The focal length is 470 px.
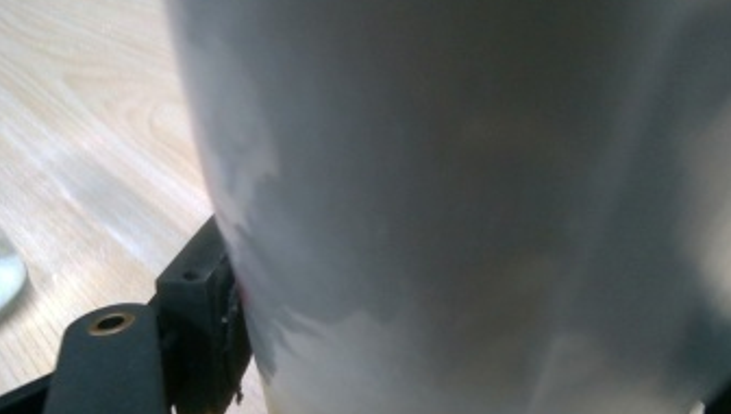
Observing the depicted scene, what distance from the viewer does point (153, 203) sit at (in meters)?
0.20

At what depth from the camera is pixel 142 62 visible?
314 millimetres

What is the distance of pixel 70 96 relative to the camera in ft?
0.94

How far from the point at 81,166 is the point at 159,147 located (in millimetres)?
38

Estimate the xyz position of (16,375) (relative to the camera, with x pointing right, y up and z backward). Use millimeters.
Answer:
(-109, -52, -148)

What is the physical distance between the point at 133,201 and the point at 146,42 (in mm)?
185

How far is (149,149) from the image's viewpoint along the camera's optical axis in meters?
0.23

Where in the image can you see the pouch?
[475, 203]

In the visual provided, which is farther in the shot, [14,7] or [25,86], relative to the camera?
[14,7]

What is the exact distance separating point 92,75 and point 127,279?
19.9cm

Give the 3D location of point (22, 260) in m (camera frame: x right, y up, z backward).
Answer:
(-0.134, -0.021, -0.186)

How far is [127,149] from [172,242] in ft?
0.27

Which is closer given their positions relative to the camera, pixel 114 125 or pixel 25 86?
pixel 114 125

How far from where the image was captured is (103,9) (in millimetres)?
402

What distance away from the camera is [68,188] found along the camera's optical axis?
0.22 m

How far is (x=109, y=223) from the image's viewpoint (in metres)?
0.20

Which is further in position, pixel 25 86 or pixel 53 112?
pixel 25 86

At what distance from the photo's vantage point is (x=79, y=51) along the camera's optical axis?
34.1 cm
